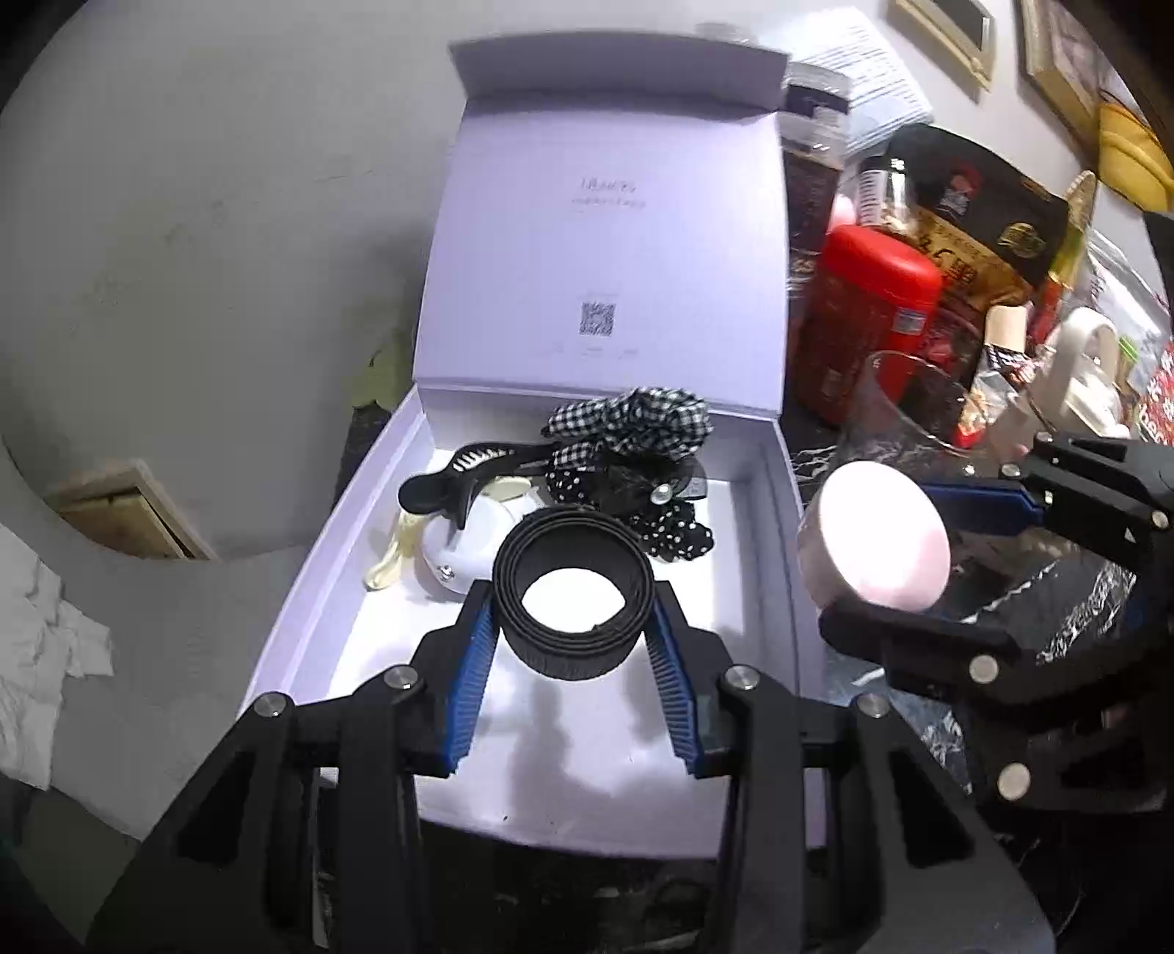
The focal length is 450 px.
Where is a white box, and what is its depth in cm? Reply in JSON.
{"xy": [577, 766], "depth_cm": 17.0}
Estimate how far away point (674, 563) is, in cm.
24.5
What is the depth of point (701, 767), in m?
0.063
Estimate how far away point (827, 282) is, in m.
0.276
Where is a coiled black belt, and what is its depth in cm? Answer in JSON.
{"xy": [556, 538], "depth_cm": 12.3}
